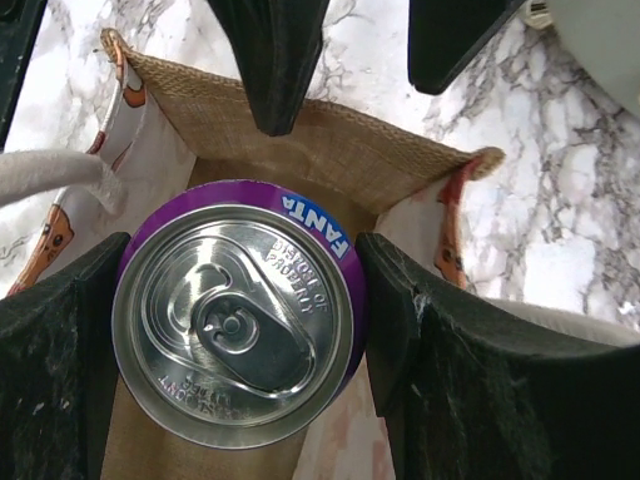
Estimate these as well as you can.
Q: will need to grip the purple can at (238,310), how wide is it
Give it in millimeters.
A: roughly 57 millimeters
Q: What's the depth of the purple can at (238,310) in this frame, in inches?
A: roughly 4.3 inches
